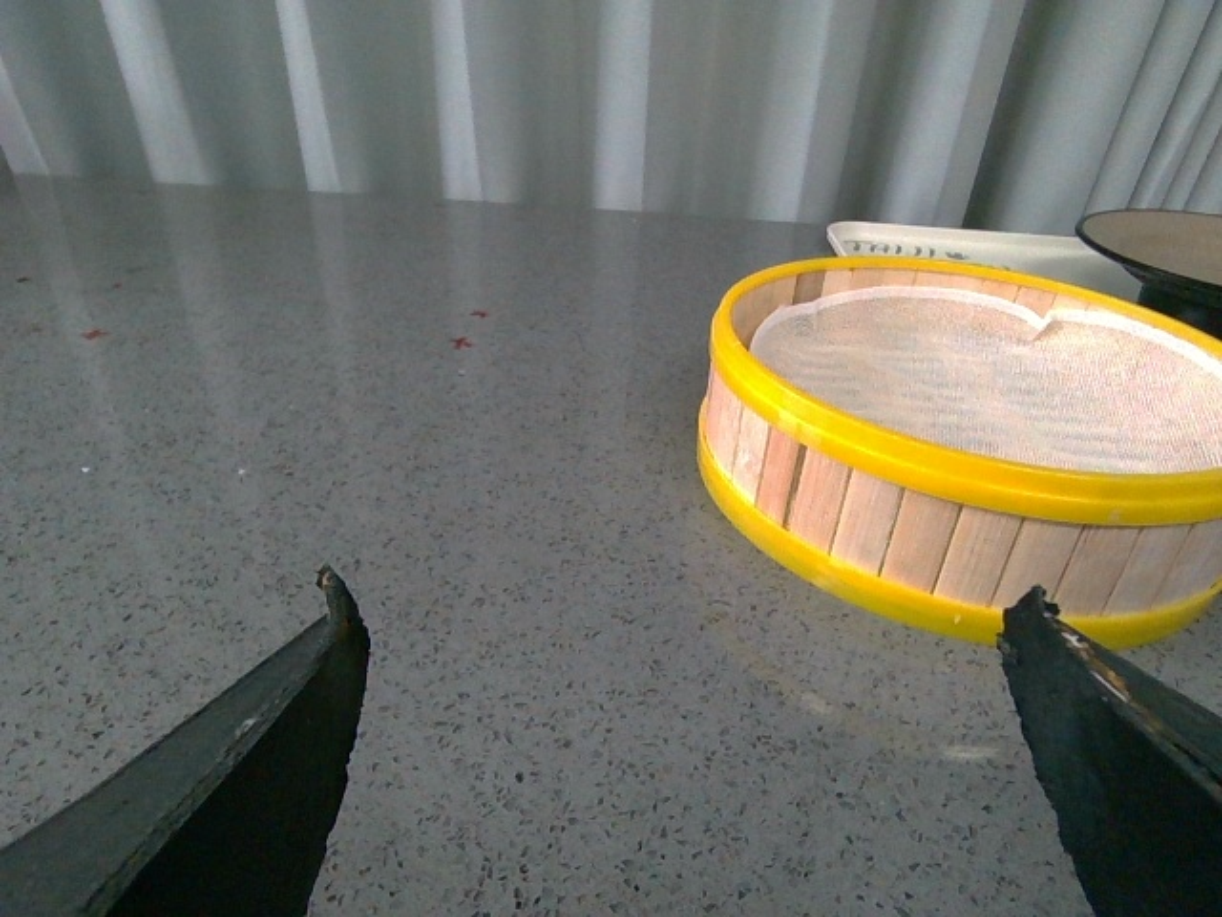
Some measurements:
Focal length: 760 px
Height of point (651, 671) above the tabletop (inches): 0.0
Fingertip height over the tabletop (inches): 4.2
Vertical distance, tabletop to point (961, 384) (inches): 1.2
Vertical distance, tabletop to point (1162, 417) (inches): 1.4
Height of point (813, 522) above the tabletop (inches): 1.0
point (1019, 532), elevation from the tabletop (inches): 1.8
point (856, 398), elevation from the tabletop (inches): 1.1
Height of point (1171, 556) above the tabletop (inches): 1.5
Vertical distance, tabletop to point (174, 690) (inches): 0.0
